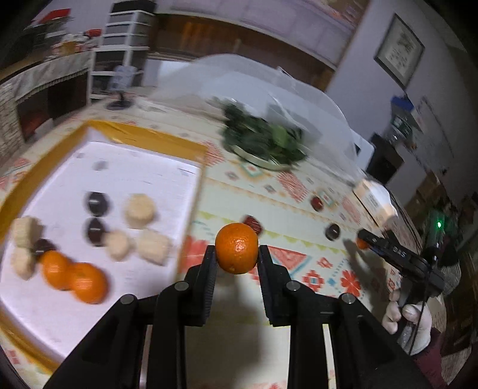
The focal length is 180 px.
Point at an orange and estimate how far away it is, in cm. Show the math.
Position in the image: (236, 241)
Edges: (236, 223), (236, 273)
Size in pixels = 273 - 223 = 50 px
Actual size ≈ 3.3 cm
Distance = focal length * actual size / size in pixels = 180 * 3.3 / 50 = 11.9 cm
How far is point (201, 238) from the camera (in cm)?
20.6
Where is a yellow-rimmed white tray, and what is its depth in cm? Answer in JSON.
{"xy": [115, 159], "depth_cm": 23.2}
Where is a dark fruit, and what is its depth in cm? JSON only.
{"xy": [97, 201], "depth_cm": 15.7}
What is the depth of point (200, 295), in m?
0.072
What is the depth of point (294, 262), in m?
0.228
